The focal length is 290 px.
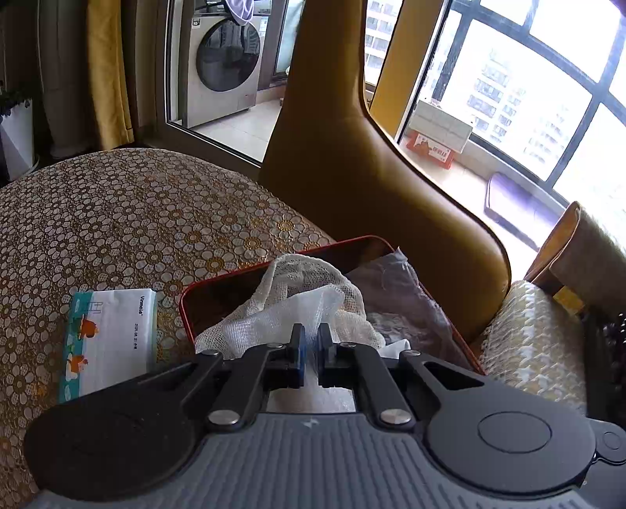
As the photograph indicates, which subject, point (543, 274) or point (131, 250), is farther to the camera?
point (543, 274)

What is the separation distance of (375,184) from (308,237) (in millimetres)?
261

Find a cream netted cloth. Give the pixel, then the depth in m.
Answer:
(308, 269), 0.188 m

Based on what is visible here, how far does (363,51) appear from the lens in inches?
18.25

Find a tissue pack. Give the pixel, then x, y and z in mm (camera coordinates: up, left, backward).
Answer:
[109, 336], at (-60, 158, -187)

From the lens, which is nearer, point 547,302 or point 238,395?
point 238,395

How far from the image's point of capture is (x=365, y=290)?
0.23 m

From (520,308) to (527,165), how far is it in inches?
78.70

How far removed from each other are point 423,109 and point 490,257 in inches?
62.69

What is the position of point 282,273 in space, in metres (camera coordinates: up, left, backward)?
(-0.008, 0.017, -0.182)

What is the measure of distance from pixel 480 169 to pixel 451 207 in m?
1.78

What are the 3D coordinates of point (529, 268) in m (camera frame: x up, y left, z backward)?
(-0.021, -0.544, -0.575)

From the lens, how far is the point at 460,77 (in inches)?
63.80

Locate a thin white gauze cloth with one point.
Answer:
[301,309]

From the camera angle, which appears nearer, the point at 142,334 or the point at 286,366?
the point at 286,366

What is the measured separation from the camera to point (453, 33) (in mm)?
1416

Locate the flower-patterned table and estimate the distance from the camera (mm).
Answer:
[117,215], 298 mm

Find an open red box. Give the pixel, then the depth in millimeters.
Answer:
[234, 276], 204 millimeters

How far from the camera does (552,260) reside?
428mm

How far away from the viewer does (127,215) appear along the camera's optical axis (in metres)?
0.30

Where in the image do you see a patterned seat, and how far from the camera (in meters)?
(527, 333), 0.379 meters

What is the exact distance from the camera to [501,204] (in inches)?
62.85

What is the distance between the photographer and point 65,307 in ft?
0.69
